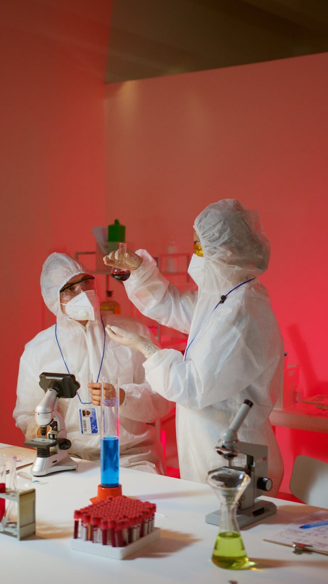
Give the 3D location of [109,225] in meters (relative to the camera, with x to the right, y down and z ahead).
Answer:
(-0.35, -0.44, 4.04)

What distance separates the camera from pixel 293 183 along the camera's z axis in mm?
4008

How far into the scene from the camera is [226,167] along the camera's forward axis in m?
4.26

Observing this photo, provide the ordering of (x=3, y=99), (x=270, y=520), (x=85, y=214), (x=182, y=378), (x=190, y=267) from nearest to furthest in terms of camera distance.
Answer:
(x=270, y=520) → (x=182, y=378) → (x=190, y=267) → (x=3, y=99) → (x=85, y=214)

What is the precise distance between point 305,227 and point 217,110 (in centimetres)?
103

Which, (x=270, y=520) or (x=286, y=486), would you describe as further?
(x=286, y=486)

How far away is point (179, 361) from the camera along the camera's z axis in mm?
2205

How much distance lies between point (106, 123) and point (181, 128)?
0.67 m

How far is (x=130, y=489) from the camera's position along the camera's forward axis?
204 cm

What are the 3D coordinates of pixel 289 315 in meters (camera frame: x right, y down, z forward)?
(0.84, 0.15, 4.11)

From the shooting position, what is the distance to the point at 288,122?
398cm

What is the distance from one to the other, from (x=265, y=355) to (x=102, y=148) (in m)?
3.01

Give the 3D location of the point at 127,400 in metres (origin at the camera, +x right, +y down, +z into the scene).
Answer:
(-0.16, 0.46, 2.62)

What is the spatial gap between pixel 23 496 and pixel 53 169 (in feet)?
9.70

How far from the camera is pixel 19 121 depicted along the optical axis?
3934mm

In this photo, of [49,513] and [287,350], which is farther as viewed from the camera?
[287,350]

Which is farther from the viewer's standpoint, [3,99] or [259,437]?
[3,99]

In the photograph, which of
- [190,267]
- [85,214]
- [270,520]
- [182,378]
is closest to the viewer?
[270,520]

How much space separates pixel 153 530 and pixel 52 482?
2.00 feet

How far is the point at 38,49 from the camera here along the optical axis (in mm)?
4074

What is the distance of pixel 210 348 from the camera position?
2.12 metres

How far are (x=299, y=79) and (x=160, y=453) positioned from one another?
249 cm

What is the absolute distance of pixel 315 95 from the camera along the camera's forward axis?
3.87 meters
